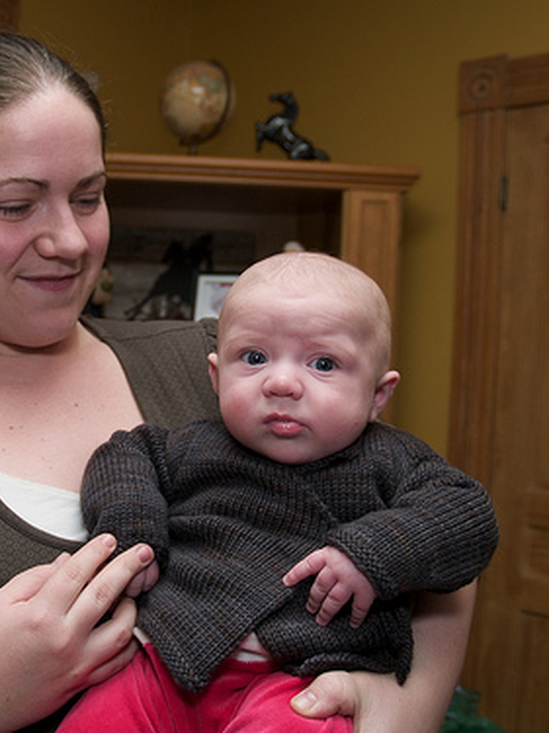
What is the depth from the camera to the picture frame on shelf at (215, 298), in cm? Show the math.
Opposite edges: (216, 273), (216, 318)
True size across the line of sight: about 16.1 cm
Size in pixels = 318 - 273 = 45 px
Focal length: about 870 px
Depth = focal length * true size / size in pixels = 870 * 16.1 / 45 = 311.3 cm
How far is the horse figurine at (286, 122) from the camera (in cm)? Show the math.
Opposite edges: (257, 150), (323, 150)
True size across the line of sight: about 23.7 cm
Size in pixels = 323 - 257 = 66 px
Depth = focal length * true size / size in pixels = 870 * 23.7 / 66 = 312.4 cm
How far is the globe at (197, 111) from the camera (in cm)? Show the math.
Opposite edges: (194, 60), (194, 151)
True size across the line of sight: about 32.7 cm
Size in pixels = 151 - 60 = 91 px
Depth = focal length * true size / size in pixels = 870 * 32.7 / 91 = 312.6 cm
